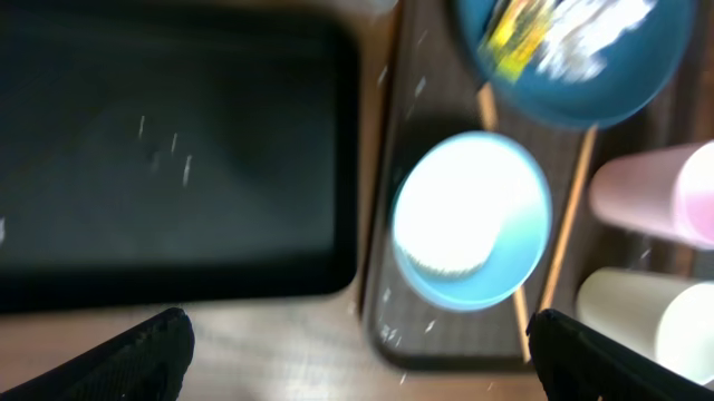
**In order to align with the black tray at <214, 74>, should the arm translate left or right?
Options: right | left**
left

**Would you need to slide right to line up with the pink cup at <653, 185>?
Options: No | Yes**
Yes

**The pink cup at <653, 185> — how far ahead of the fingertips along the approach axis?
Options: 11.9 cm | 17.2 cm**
17.2 cm

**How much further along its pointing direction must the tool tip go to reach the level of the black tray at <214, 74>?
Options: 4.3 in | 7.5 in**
7.5 in

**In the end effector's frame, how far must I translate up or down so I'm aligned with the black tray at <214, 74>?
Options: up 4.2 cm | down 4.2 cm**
up 4.2 cm

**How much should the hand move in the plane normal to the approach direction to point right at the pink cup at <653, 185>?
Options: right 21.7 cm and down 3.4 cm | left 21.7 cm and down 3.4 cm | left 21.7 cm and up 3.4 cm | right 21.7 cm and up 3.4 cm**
right 21.7 cm and down 3.4 cm

